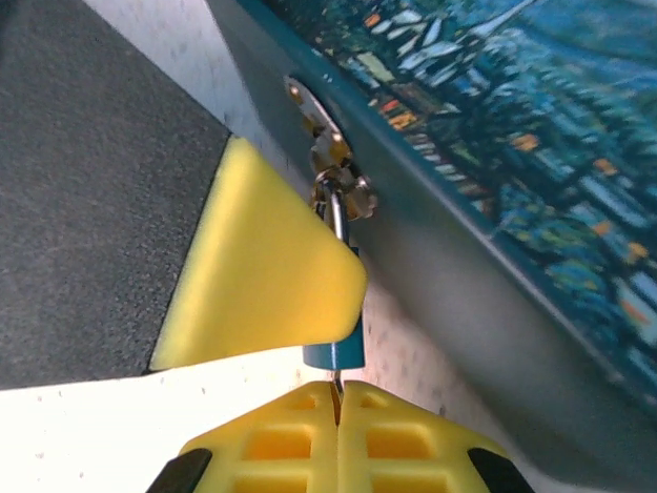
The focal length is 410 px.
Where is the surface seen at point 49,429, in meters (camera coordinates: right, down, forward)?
(-0.104, 0.068, 0.151)

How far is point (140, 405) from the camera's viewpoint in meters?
0.146

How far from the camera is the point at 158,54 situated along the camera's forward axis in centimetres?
22.7

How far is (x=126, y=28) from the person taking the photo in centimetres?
24.4

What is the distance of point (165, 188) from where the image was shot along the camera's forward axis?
5.5 centimetres

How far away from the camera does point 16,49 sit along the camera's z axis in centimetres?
4.9

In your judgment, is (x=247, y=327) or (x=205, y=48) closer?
(x=247, y=327)

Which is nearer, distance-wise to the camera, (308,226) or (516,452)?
(308,226)

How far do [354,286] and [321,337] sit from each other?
0.037 ft

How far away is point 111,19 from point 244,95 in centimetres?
12.9

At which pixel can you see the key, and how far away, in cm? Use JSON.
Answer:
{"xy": [336, 387], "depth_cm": 8.6}

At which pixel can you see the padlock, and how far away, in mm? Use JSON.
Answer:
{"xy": [332, 354], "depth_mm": 86}

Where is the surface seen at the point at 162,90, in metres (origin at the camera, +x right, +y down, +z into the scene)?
(-0.022, -0.021, 0.055)

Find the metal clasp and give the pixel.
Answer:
(309,108)

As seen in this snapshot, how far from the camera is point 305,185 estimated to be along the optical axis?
16.5 cm

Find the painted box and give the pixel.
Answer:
(540, 152)

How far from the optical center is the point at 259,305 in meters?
0.063

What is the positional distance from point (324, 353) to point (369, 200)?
0.112ft

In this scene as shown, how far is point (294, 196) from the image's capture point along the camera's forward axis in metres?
0.065

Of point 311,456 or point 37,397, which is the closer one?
point 311,456
